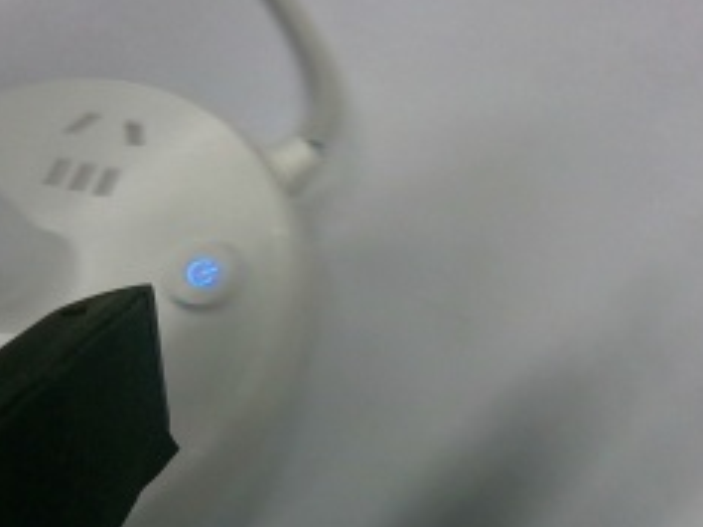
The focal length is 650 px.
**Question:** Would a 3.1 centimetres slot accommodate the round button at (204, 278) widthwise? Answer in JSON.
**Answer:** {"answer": true}

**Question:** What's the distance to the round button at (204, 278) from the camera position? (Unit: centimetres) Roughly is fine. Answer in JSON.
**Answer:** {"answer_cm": 14}

